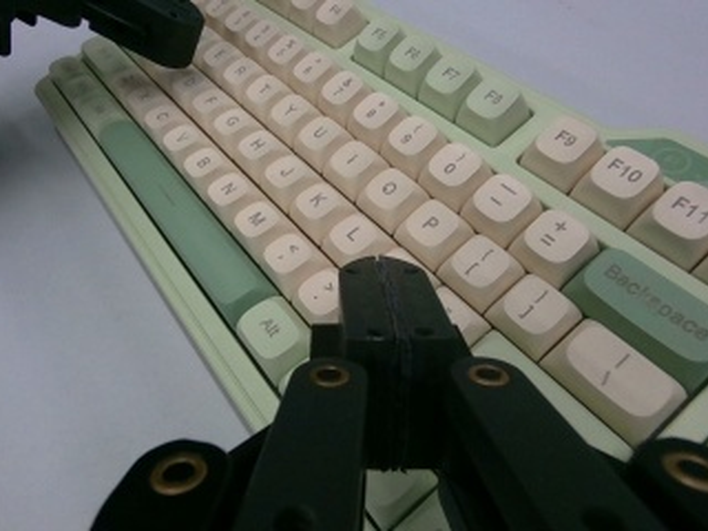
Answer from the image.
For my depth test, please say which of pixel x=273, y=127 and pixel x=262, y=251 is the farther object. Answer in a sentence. Pixel x=273, y=127 is further.
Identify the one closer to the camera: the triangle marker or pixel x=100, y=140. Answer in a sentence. No triangle marker in view, so I can't say.
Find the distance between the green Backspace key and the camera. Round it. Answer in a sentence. The depth is 0.11 m.
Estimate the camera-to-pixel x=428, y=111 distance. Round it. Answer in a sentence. Pixel x=428, y=111 sits about 0.17 m away.
